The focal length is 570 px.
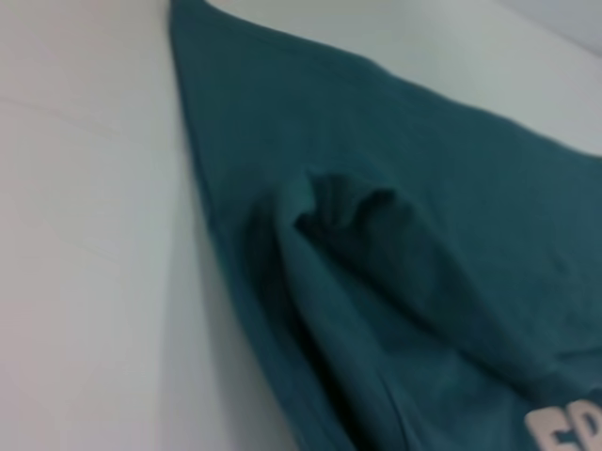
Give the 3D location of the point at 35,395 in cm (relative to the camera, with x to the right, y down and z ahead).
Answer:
(-8.7, 5.6, 19.3)

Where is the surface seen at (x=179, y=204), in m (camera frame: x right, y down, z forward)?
(-0.057, -0.012, 0.282)

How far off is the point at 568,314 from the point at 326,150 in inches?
7.52

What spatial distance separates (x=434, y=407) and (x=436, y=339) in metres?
0.04

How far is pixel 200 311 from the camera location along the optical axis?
246 millimetres

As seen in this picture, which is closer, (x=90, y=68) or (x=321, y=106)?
(x=90, y=68)

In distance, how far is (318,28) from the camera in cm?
50.1

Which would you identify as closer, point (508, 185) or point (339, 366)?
point (339, 366)

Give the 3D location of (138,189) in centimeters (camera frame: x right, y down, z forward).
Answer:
(-7.5, -1.9, 27.6)

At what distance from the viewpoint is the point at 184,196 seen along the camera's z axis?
0.941ft

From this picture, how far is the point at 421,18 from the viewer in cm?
65.5

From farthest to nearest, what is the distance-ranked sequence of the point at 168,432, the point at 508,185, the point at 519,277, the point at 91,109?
the point at 508,185
the point at 519,277
the point at 91,109
the point at 168,432

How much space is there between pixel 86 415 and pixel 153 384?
2.6cm

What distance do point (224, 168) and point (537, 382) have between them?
20.4 cm

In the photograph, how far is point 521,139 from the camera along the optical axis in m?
0.55

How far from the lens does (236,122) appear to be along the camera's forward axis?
34.9 centimetres

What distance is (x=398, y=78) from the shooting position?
504 mm

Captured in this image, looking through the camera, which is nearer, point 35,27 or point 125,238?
point 125,238

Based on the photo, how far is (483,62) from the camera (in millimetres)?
652

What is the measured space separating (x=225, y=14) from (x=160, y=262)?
0.813 feet

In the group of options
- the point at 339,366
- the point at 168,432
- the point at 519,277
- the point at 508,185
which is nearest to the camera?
the point at 168,432

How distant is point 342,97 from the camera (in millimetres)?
434

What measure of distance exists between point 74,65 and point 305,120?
147 millimetres
